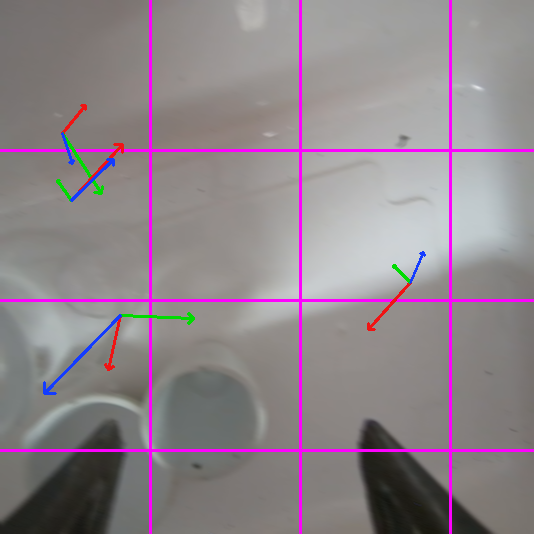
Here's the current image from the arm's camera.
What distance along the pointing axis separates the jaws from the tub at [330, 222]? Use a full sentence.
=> For the fingertips to be even with the tub at [330, 222], the arm must advance 6.5 cm.
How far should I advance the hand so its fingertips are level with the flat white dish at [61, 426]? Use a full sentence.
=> The fingertips would come level with the flat white dish at [61, 426] after a forward move of 2.4 cm.
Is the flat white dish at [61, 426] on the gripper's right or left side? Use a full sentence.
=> The lateral correction needed for the flat white dish at [61, 426] is to the left.
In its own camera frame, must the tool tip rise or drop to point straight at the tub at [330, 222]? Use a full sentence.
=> In the wrist camera image, pointing straight at the tub at [330, 222] requires the gripper to move up.
